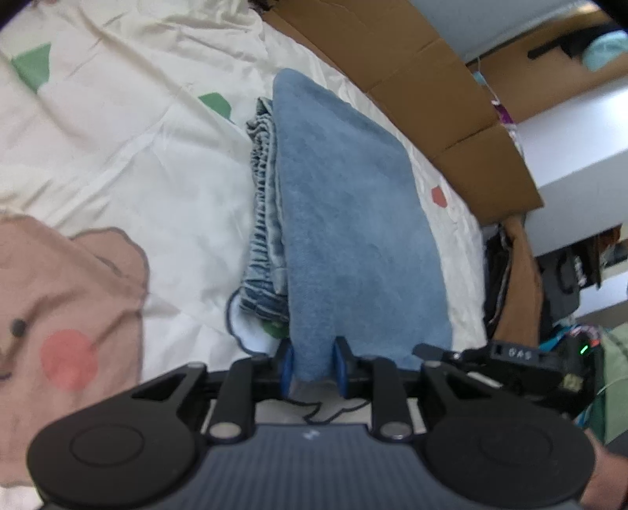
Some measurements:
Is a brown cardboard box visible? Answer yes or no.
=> Yes.
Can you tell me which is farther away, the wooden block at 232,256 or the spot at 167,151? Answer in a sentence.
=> I can't tell, because I don't see any wooden block.
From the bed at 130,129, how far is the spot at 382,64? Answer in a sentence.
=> That's roughly 48.9cm.
